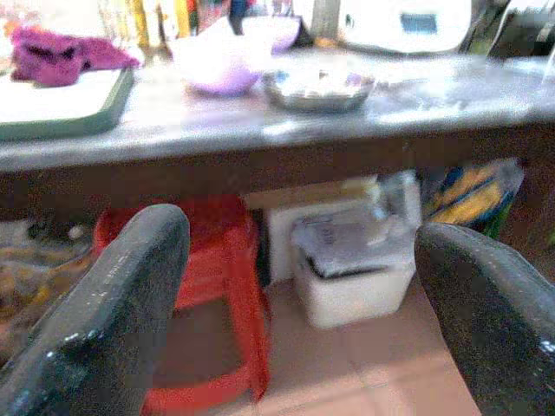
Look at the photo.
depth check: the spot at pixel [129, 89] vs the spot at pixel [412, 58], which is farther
The spot at pixel [412, 58].
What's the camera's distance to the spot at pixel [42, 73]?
0.443 m.
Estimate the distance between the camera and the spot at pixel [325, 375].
0.922 m.
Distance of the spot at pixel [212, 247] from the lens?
0.633 m.
